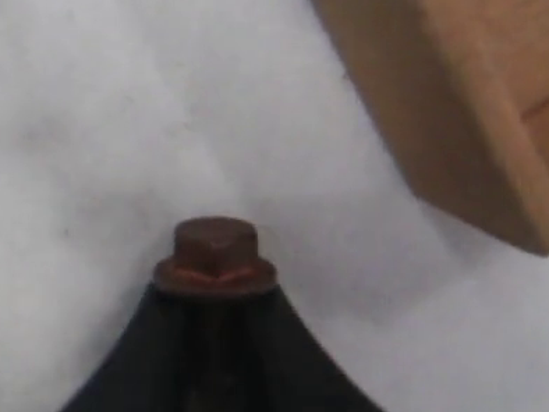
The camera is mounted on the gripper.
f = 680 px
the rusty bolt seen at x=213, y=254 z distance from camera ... 4.2 inches
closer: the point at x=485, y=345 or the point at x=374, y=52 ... the point at x=374, y=52
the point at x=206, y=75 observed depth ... 4.7 inches
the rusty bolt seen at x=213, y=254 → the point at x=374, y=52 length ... 1.6 inches
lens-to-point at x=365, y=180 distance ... 5.3 inches
